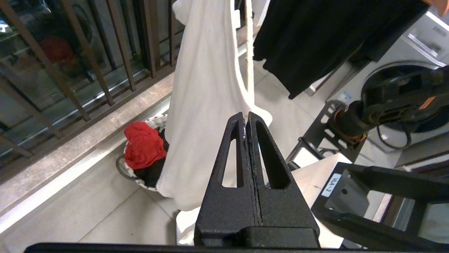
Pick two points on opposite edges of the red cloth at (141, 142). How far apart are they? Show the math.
True span ≈ 20.3 cm
Edge pixels: (136, 122), (148, 166)
Span in pixels = sqrt((148 - 136)^2 + (166 - 122)^2) = 46 px
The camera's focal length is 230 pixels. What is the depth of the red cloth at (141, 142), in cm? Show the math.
Depth = focal length * true span / span in pixels = 230 * 20.3 / 46 = 101.5 cm
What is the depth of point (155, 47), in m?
1.068
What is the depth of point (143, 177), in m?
1.010
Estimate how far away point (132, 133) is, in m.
0.987
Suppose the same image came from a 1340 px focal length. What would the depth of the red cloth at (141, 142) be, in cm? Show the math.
Depth = focal length * true span / span in pixels = 1340 * 20.3 / 46 = 591.3 cm
